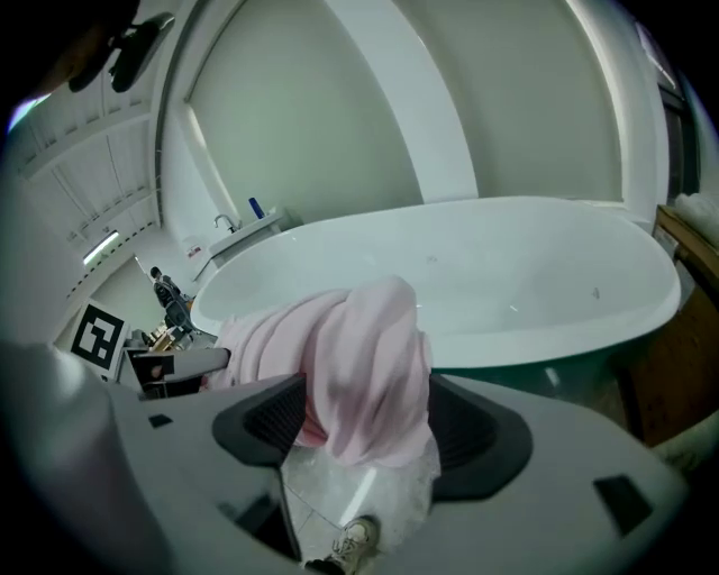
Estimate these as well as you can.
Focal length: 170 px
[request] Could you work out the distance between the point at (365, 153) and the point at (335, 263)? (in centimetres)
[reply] 55.3 cm
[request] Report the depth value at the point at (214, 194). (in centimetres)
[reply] 112.2 cm
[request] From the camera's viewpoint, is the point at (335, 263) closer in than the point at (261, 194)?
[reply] yes
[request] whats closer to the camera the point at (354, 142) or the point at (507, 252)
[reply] the point at (507, 252)
